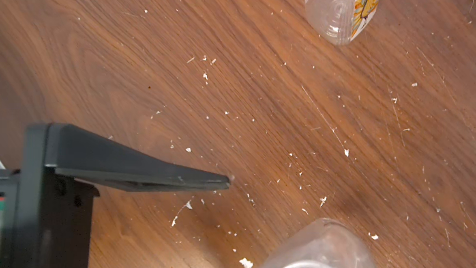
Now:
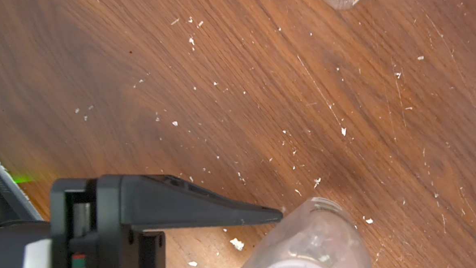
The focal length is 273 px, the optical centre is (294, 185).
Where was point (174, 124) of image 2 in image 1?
[188, 150]
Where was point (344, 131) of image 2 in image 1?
[346, 152]
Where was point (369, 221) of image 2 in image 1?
[375, 237]
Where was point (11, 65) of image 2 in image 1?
[40, 102]
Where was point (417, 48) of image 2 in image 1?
[411, 76]
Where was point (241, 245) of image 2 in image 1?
[250, 265]
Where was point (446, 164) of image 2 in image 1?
[445, 180]
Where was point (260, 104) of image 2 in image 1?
[268, 129]
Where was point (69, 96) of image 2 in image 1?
[91, 127]
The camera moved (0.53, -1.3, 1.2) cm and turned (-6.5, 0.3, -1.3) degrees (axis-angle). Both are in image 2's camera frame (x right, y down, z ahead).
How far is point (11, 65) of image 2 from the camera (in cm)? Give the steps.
Same point in image 1: (40, 102)
Lens distortion: small, but non-square pixels can throw off triangulation
Depth ≈ 27.5 cm
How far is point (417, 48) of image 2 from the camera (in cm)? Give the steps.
Same point in image 1: (411, 76)
Lens distortion: small, but non-square pixels can throw off triangulation
Depth ≈ 24.9 cm
